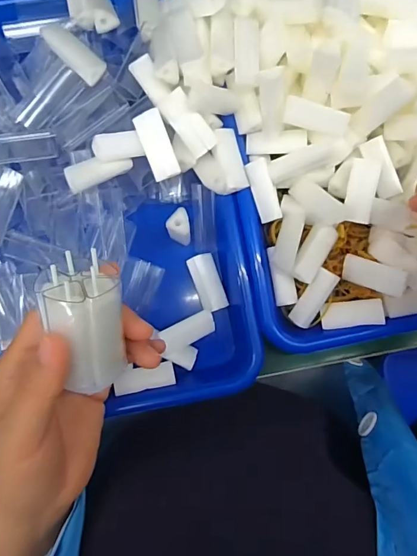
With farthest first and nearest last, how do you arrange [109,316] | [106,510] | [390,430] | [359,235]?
[359,235] → [390,430] → [106,510] → [109,316]

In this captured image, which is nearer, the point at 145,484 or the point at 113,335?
the point at 113,335

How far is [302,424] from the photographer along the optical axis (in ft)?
1.11

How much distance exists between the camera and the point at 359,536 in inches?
8.28

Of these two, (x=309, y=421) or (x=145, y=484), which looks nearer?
(x=145, y=484)

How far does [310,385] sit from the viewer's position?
0.50 m

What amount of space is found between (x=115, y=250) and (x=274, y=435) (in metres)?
0.18

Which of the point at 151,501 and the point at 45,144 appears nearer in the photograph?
the point at 151,501

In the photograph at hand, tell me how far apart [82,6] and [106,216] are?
0.15 meters

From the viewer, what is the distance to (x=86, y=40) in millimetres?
320

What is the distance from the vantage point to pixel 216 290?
1.093 feet

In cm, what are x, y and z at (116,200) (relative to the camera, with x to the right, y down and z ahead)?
(-6.9, -5.8, 31.9)

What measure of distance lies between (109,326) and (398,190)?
0.23 metres

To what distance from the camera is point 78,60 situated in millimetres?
289

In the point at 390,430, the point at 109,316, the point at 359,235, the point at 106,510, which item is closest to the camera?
the point at 109,316

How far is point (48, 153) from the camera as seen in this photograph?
0.31 m

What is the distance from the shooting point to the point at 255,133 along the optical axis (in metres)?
0.32

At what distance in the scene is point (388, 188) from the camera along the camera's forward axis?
31.6cm

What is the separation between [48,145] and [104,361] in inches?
7.07

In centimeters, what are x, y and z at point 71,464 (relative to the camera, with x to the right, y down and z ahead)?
(-7.8, 10.7, 24.1)

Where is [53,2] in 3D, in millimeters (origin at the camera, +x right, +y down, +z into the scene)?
(-123, -219, 337)

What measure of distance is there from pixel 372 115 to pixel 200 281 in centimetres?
17.2

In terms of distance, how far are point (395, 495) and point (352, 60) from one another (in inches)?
10.65
